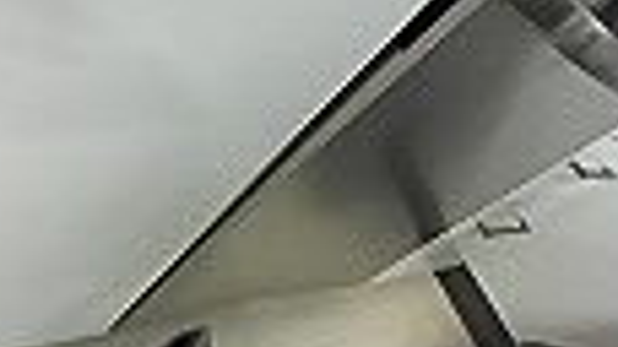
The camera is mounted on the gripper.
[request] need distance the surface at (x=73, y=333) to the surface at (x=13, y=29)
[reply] 557mm
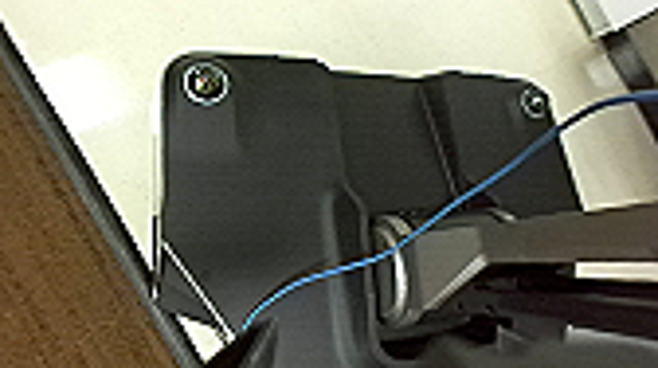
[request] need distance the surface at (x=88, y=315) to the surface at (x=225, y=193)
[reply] 469mm
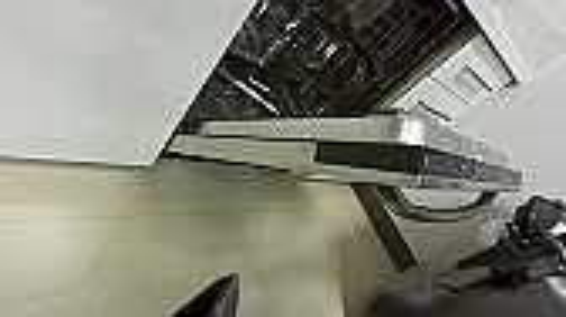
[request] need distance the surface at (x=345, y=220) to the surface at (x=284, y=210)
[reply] 395mm
